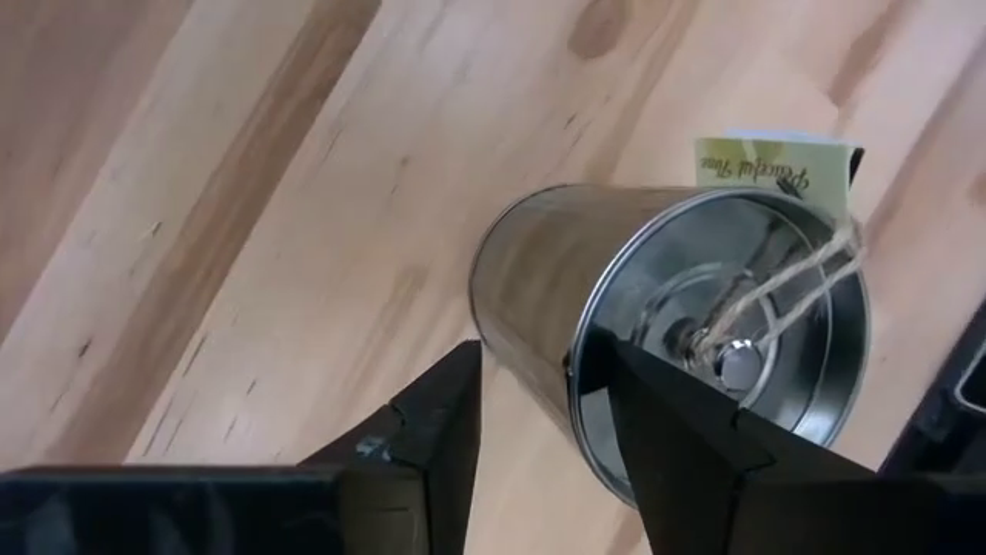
To tow the tin @ (678,326) further from the centre of the photo, which side of it should the rope be tied to, left or right?
Answer: right
Of left or right, which half of the picture contains the paper tag @ (771,161)?
Answer: right
